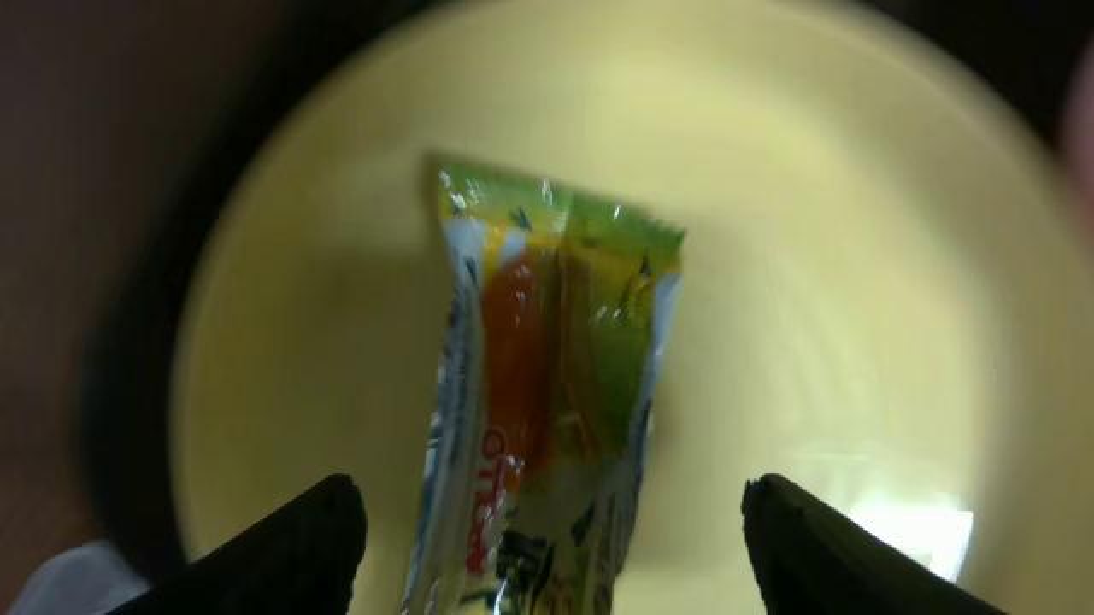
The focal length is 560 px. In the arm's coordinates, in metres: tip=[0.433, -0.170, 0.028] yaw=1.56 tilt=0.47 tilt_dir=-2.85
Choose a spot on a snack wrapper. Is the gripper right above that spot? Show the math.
Snack wrapper: pixel (564, 257)
Spot straight below the gripper: (554, 484)
Gap right in the image ≈ 0.002 m
Gap up in the image ≈ 0.044 m
Image right, in the arm's axes = (cos(yaw), sin(yaw)) = (cos(1.56), sin(1.56)) = (0.011, 1.000)
Image up, in the arm's axes = (-sin(yaw), cos(yaw)) = (-1.000, 0.011)
Move = gap right × image right + gap up × image up = 0.002 × (0.011, 1.000) + 0.044 × (-1.000, 0.011) = (-0.044, 0.002) m
New position = tip + move = (0.433, -0.170) + (-0.044, 0.002) = (0.389, -0.168) m
Distance to move = √((-0.044)² + 0.002²) = 0.044 m
Lined up (within 0.02 m)? 0.044 ≥ 0.02, so no
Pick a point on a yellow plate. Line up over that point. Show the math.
Yellow plate: pixel (879, 364)
Spot straight below the gripper: (554, 484)
Gap right in the image ≈ 0.066 m
Gap up in the image ≈ 0.023 m
Image right, in the arm's axes = (cos(yaw), sin(yaw)) = (cos(1.56), sin(1.56)) = (0.011, 1.000)
Image up, in the arm's axes = (-sin(yaw), cos(yaw)) = (-1.000, 0.011)
Move = gap right × image right + gap up × image up = 0.066 × (0.011, 1.000) + 0.023 × (-1.000, 0.011) = (-0.022, 0.066) m
New position = tip + move = (0.433, -0.170) + (-0.022, 0.066) = (0.411, -0.104) m
Distance to move = √((-0.022)² + 0.066²) = 0.070 m
Lined up already (within 0.02 m)? 0.070 ≥ 0.02, so no
